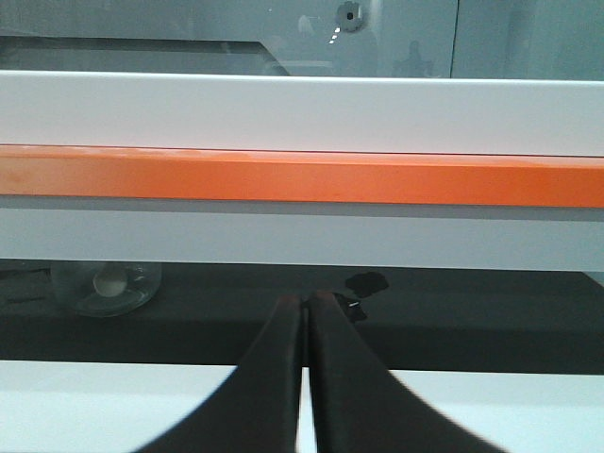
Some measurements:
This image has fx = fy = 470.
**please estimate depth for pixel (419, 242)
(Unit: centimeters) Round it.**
Estimated at 24cm.

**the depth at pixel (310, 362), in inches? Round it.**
I'd say 4in.

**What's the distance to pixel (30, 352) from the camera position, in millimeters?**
Roughly 329mm from the viewpoint.

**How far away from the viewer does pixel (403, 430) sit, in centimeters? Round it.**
The depth is 6cm.

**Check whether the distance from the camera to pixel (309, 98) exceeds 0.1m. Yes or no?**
Yes.

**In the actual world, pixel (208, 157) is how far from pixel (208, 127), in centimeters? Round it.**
Best guess: 2cm.

